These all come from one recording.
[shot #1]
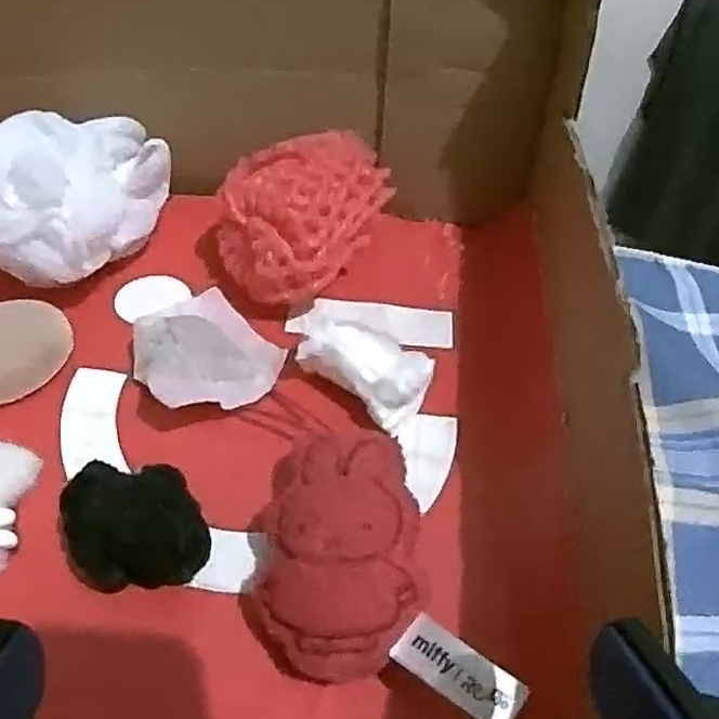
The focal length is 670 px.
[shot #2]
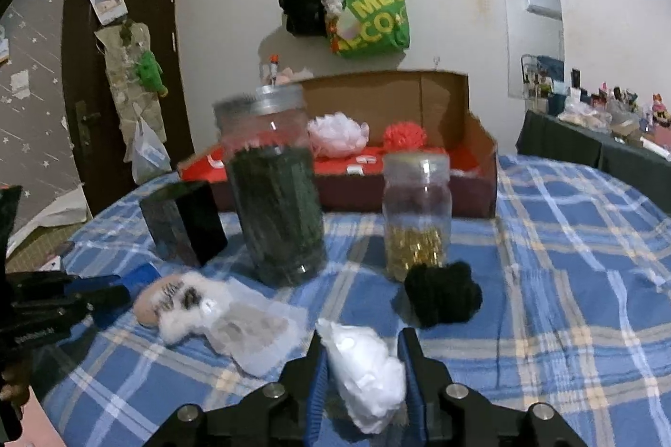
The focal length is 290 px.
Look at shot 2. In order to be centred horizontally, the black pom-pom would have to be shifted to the left.
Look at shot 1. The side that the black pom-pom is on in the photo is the left.
